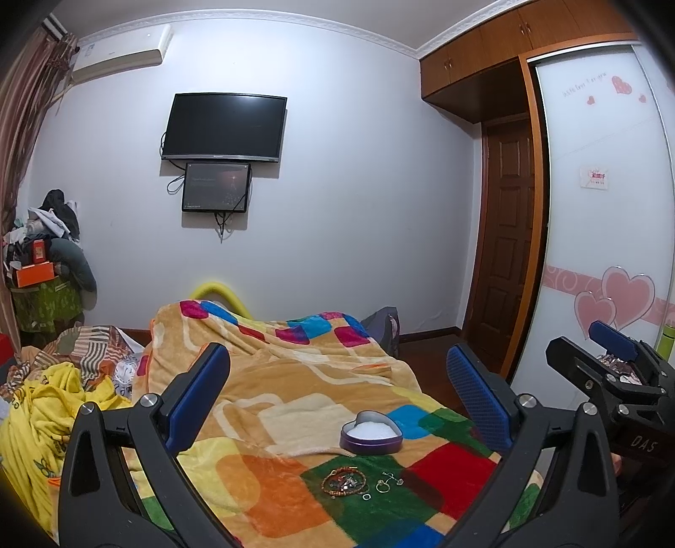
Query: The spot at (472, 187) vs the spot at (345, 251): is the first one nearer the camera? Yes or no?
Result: No
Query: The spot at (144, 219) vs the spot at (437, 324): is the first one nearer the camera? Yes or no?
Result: Yes
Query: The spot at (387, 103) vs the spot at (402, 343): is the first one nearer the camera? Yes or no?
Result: Yes
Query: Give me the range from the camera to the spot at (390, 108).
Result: 1.64 m
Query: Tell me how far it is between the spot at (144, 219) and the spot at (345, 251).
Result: 1.34 m
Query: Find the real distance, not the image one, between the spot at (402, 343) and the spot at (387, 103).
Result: 1.94 m
